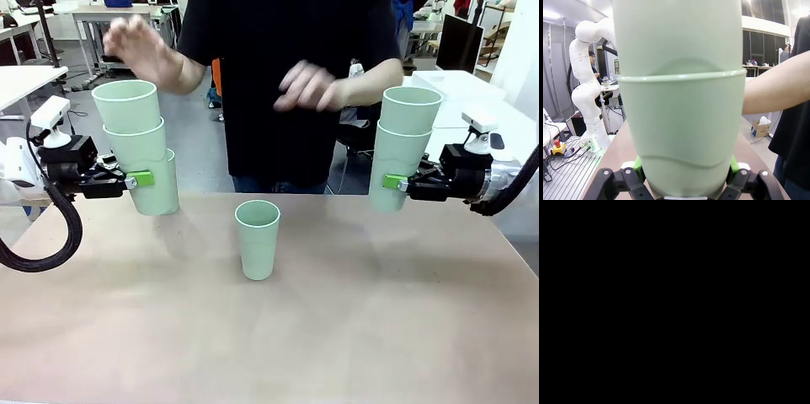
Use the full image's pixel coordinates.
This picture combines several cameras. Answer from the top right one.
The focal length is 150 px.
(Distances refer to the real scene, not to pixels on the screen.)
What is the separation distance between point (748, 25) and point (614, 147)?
5953 mm

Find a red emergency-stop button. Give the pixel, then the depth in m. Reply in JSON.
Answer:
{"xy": [558, 145], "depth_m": 0.690}

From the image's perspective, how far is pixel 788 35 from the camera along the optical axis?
4605 mm

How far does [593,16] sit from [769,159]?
4822 millimetres

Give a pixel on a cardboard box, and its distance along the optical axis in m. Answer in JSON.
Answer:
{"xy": [758, 127], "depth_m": 2.162}

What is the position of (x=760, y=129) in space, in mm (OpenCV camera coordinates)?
(1363, 405, 2168)

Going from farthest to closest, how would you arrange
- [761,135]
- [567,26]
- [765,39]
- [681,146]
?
[765,39] → [567,26] → [761,135] → [681,146]

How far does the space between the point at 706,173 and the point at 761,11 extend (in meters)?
6.328

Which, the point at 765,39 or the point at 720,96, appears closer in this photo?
the point at 720,96

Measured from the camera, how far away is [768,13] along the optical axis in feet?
13.920

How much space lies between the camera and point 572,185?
512 millimetres

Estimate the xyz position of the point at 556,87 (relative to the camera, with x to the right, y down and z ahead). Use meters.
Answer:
(-2.866, -0.404, 2.784)

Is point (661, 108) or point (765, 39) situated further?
point (765, 39)

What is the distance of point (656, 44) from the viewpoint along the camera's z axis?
59mm

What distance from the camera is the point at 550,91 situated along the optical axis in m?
2.563

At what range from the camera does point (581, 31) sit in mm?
552

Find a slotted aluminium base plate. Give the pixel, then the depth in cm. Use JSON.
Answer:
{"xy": [564, 177], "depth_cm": 54.8}

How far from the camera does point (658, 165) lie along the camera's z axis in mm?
83

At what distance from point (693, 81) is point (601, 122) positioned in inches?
33.94

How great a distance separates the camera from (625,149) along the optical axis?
0.583 metres
